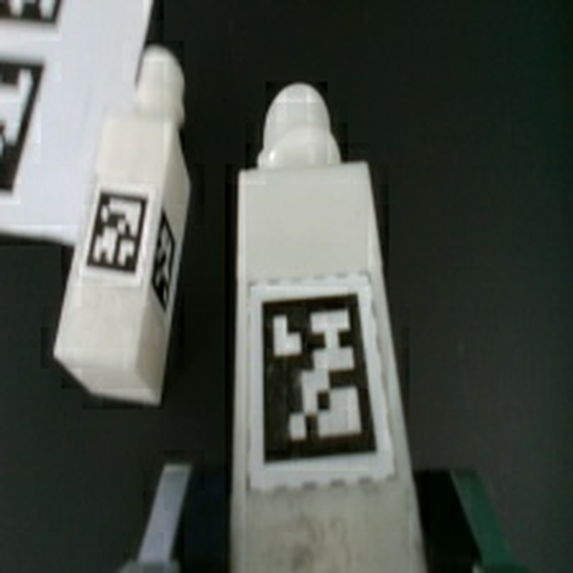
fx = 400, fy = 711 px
I need the actual distance from pixel (111, 518) to pixel (31, 177), not the on-screen one. Round it.
Straight line: 10 centimeters.

Can you tell if pixel (553, 548) is closer to the camera than pixel (31, 177)?
Yes

In this image, which is closer: pixel (228, 57) or pixel (147, 328)?
That would be pixel (147, 328).

Estimate how far pixel (147, 328) lies from pixel (228, 57) in the physical scene. Round it.
Just about 10 centimeters.

Camera distance of pixel (548, 541)? Round it.
Its depth is about 16 centimeters.

Guess how far pixel (111, 518) is from the lens. Round it.
Roughly 16 centimeters from the viewpoint.

What is the depth value of pixel (157, 318)? Round it.
That's 16 centimeters.

How distant is pixel (553, 548) from pixel (157, 318)? Round it.
Around 16 centimeters.

